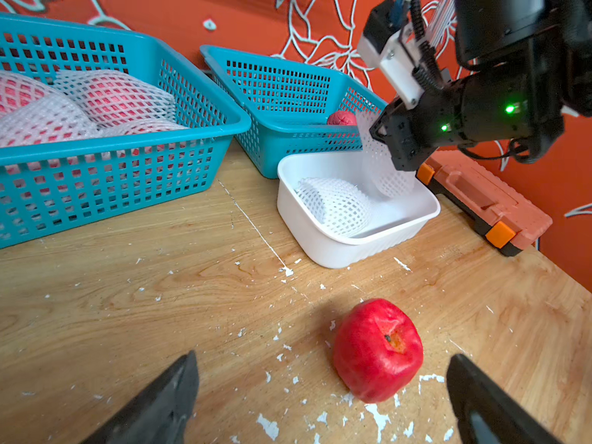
How far is the fingertip position from the bare red apple at (378, 348) in m?
=> 0.119 m
